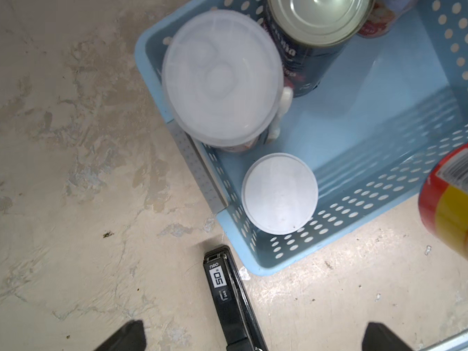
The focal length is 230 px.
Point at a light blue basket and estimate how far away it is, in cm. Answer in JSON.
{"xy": [416, 90], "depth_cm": 26.3}
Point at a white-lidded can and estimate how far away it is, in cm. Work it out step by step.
Location: (279, 185)
Opposite edges: (277, 234), (282, 153)
Span in the image = √((282 − 277)² + (234 − 153)²) = 81 px
Real span ≈ 6.5 cm
Distance from the camera = focal length × real span / span in the image = 230 × 6.5 / 81 = 18.5 cm
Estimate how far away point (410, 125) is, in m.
0.266
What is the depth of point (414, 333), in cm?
29.1
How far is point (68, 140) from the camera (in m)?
0.266
